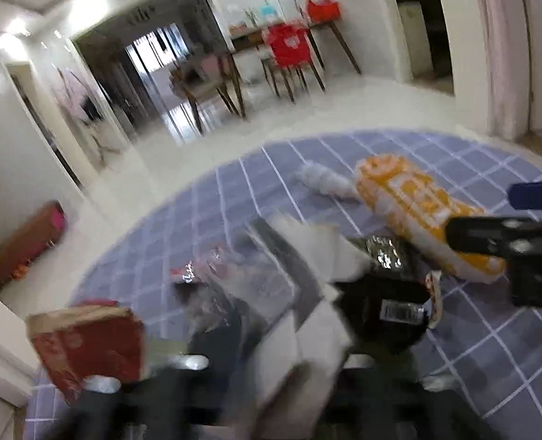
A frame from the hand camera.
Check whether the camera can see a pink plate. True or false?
False

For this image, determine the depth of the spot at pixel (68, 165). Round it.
3.1 meters

